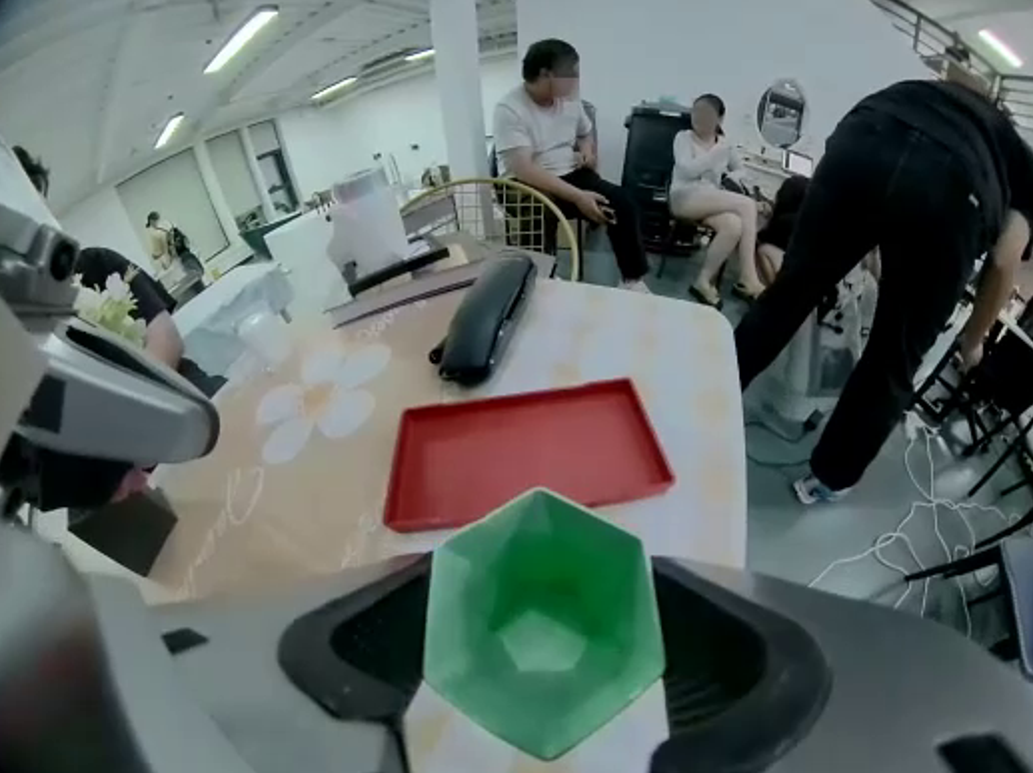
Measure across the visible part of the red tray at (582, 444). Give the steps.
Real span ~ 20.1 cm
Edge pixels: (391, 473), (655, 436)
Span in pixels = sqrt((655 - 391)**2 + (473 - 436)**2) = 267 px
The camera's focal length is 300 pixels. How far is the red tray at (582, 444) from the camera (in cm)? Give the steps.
Depth = focal length * real span / span in pixels = 300 * 20.1 / 267 = 22.6 cm
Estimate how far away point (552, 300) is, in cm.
36.9
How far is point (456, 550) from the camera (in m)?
0.096
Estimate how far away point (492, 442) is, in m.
0.229
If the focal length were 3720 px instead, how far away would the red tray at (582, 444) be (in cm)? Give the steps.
Depth = focal length * real span / span in pixels = 3720 * 20.1 / 267 = 280.0 cm
